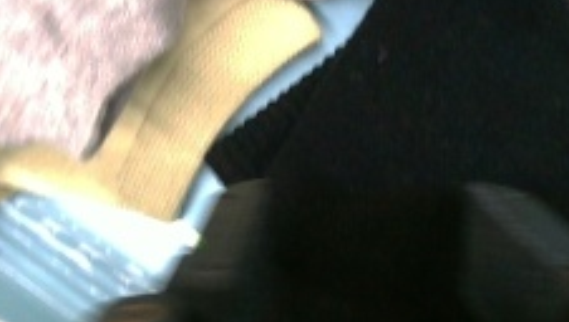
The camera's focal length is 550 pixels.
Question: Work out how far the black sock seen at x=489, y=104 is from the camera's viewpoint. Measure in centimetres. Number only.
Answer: 10.6

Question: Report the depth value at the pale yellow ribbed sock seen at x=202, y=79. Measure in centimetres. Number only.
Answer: 13.4

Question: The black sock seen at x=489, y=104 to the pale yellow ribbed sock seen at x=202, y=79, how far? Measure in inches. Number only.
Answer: 2.6

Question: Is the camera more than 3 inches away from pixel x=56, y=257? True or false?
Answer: true

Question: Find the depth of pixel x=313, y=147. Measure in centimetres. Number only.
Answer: 11.6

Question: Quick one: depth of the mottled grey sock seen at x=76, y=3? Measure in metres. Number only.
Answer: 0.107

